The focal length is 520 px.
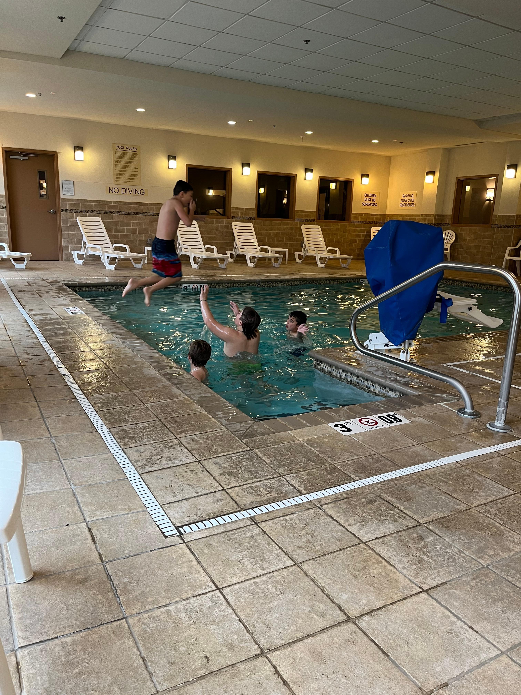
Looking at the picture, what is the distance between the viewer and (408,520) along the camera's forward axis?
201 centimetres

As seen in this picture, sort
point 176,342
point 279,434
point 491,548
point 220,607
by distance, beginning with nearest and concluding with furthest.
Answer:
point 220,607, point 491,548, point 279,434, point 176,342

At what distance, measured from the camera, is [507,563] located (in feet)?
5.82

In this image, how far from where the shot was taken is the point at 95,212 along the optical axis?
11.9m

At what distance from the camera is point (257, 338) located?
5.07 m

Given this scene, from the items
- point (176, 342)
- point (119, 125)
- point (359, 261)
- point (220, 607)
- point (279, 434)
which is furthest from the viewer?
point (359, 261)

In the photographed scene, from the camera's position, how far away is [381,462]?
97.7 inches

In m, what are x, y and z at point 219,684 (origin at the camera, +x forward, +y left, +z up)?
(1.27, 0.10, -0.82)

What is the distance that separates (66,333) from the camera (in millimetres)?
4941

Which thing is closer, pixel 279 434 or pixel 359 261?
pixel 279 434

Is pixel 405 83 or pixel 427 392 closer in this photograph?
pixel 427 392

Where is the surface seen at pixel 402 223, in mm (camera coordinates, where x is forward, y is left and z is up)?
(3721, -1015, 888)

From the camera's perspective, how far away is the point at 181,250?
11.8 metres

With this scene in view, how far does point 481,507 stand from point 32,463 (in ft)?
6.35

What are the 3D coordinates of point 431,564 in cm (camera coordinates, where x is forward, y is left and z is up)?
(175, -58, -73)

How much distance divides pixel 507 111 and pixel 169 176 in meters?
7.36

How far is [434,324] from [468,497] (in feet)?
19.0

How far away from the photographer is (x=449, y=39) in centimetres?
613

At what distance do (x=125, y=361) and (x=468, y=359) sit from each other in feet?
9.43

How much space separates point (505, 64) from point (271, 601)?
7708 mm

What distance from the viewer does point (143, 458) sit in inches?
95.5

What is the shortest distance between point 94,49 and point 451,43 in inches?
179

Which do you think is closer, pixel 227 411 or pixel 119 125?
pixel 227 411
